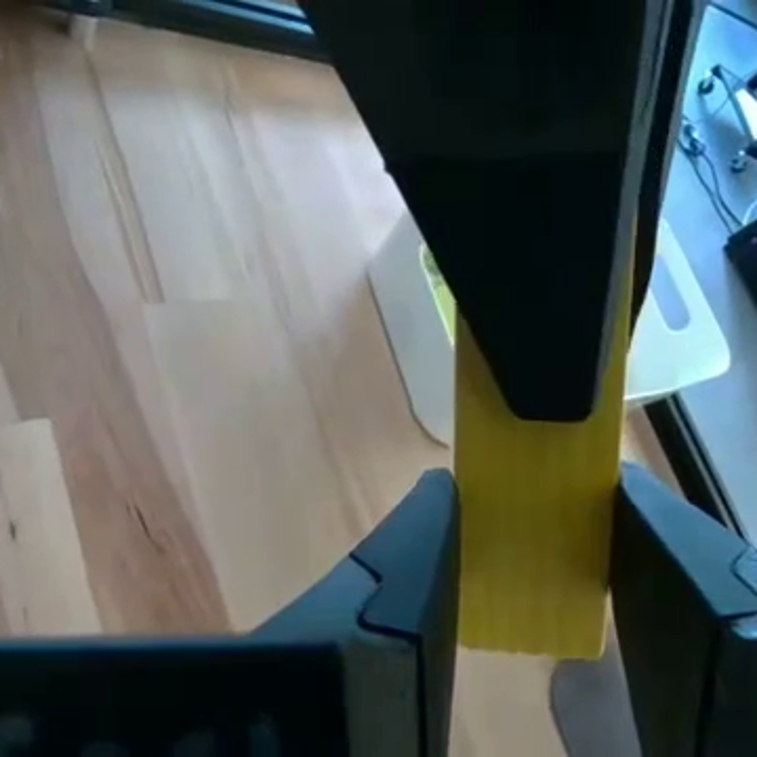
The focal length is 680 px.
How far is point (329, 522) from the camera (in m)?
0.309
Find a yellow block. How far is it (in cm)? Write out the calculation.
Pixel: (537, 469)
Endpoints: (454, 463), (618, 467)
Span in the image = sqrt((618 - 454)^2 + (467 - 463)^2) = 164 px
Real span: about 2.3 cm
Distance from the camera = focal length * real span / span in the image = 680 * 2.3 / 164 = 9.5 cm
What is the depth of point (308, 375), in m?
0.337
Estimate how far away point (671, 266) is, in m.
0.455
